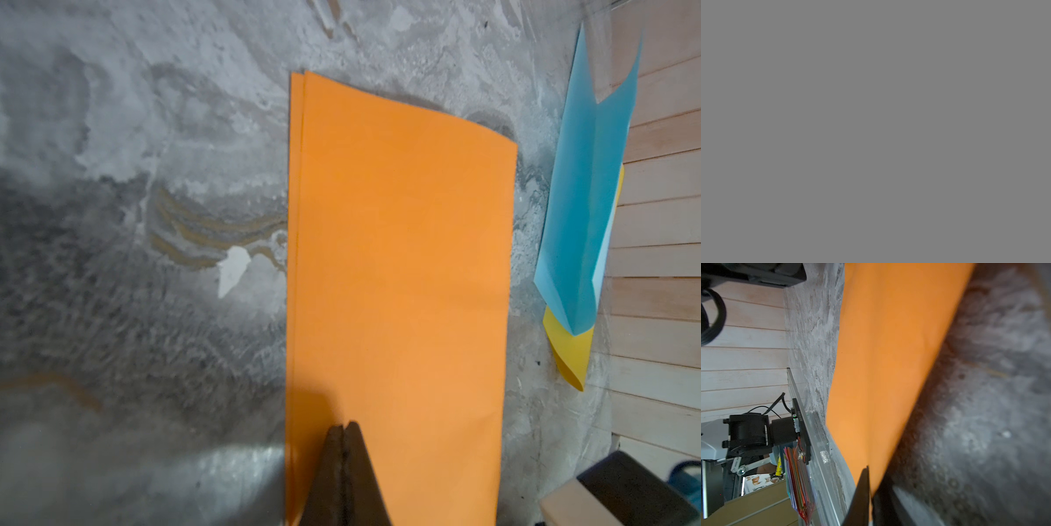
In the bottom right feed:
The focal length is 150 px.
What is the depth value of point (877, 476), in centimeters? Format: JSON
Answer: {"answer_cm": 8.5}
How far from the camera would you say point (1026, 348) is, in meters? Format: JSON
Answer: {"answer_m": 0.035}
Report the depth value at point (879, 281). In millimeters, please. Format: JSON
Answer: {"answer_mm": 65}
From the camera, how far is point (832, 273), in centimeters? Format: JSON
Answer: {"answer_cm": 11.6}
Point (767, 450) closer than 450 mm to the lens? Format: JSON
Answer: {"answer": true}
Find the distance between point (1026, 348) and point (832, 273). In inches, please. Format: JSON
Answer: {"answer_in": 5.3}
